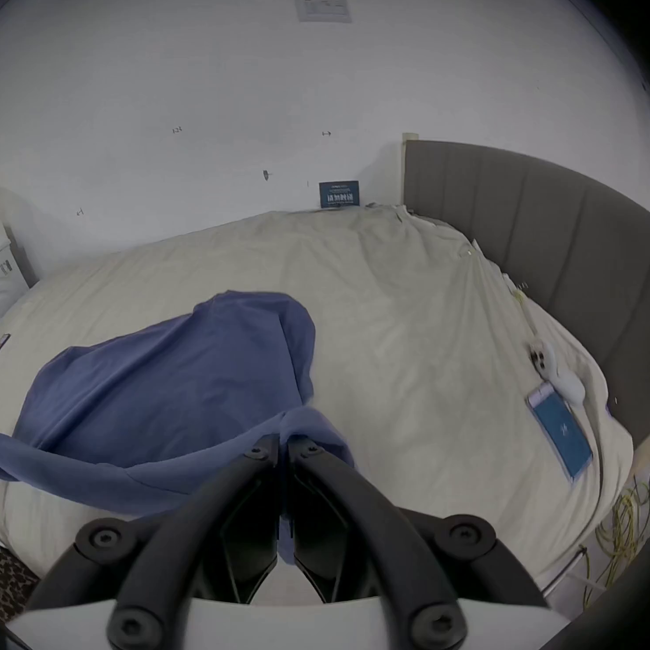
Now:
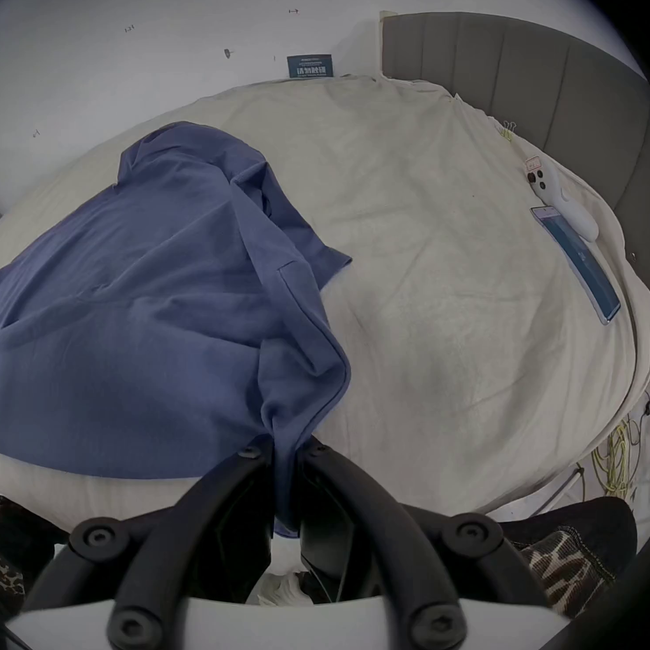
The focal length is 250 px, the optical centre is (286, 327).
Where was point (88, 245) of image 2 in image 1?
[165, 420]
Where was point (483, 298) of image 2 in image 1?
[469, 503]
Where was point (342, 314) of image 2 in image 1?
hidden
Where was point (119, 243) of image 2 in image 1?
[203, 436]
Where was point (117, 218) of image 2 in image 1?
[192, 402]
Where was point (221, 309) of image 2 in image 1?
hidden
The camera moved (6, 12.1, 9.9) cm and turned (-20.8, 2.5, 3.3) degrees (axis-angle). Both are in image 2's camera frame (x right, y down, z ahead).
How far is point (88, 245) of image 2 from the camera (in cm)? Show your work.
Match in image 1: (165, 420)
Lens distortion: too large to triangulate
Depth: about 22.7 cm
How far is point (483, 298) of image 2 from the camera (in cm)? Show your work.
Match in image 1: (469, 503)
Lens distortion: too large to triangulate
Depth: about 13.7 cm
